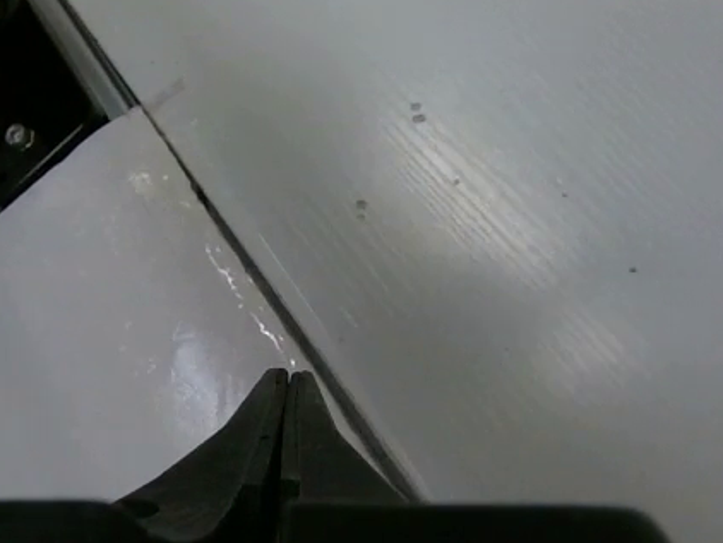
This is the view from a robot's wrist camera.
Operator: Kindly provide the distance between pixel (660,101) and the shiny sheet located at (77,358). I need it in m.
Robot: 0.235 m.
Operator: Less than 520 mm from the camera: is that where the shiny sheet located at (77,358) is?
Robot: Yes.
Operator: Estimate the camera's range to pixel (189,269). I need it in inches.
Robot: 10.3 in.
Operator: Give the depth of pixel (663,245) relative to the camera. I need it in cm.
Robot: 21.8 cm.
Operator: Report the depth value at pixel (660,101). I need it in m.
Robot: 0.231 m.
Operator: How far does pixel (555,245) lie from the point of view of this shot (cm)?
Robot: 22.8 cm.
